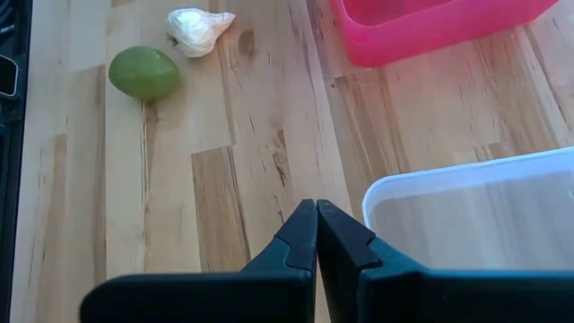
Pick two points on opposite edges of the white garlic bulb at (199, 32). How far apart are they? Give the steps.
Real size ≈ 5.1 cm
Edge pixels: (167, 32), (221, 32)
Size in the image = 221 - 167 = 54 px
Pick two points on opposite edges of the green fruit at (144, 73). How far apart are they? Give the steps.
Real size ≈ 4.7 cm
Edge pixels: (133, 96), (156, 50)
Size in the image = √((156 - 133)² + (96 - 50)²) = 51 px
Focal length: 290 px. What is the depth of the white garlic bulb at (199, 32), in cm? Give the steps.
Depth = focal length × real size / size in the image = 290 × 5.1 / 54 = 27.4 cm
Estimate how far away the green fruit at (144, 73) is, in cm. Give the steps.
Depth = focal length × real size / size in the image = 290 × 4.7 / 51 = 26.7 cm
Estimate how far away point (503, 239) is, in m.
0.21
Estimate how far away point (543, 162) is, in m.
0.22
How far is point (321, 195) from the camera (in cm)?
24.1
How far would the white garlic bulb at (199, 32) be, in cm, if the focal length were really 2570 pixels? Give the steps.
Depth = focal length × real size / size in the image = 2570 × 5.1 / 54 = 242.7 cm
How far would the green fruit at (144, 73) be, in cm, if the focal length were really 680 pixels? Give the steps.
Depth = focal length × real size / size in the image = 680 × 4.7 / 51 = 62.7 cm
